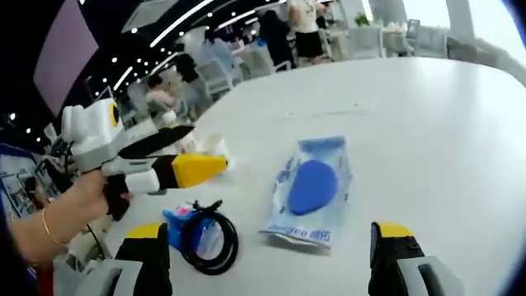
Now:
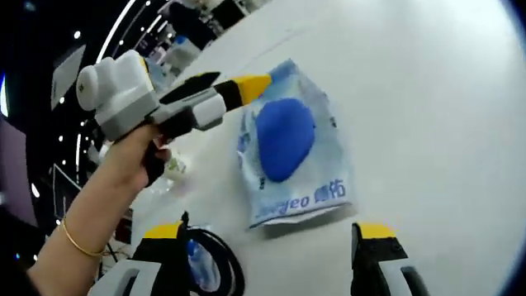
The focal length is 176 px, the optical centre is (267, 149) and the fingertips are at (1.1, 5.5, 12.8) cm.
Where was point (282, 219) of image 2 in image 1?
[285, 237]
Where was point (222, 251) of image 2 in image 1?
[230, 235]
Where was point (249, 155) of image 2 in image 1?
[283, 187]
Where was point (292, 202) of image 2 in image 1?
[296, 230]
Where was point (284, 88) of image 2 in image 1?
[328, 156]
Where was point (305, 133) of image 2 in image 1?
[327, 193]
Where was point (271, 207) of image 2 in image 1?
[281, 226]
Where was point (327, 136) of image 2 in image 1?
[337, 203]
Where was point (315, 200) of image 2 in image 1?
[310, 236]
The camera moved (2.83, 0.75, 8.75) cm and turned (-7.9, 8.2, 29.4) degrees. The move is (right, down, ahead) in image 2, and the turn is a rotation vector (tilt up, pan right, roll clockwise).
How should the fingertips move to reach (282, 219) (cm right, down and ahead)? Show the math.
In image 1: (285, 237)
Lens distortion: too large to triangulate
Estimated depth ~ 14.1 cm
Right of the camera ~ 1.3 cm
Down from the camera ~ 6.0 cm
From the fingertips = (right, down, depth) - fingertips = (1.3, 6.0, 14.1) - (1.1, 5.5, 12.8) = (0.2, 0.5, 1.3) cm
Is that point where the fingertips would close? maybe
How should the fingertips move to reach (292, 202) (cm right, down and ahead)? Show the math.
In image 1: (296, 230)
Lens distortion: too large to triangulate
Estimated depth ~ 14.9 cm
Right of the camera ~ 2.2 cm
Down from the camera ~ 4.7 cm
From the fingertips = (right, down, depth) - fingertips = (2.2, 4.7, 14.9) - (1.1, 5.5, 12.8) = (1.1, -0.8, 2.1) cm
Is that point where the fingertips would close? no
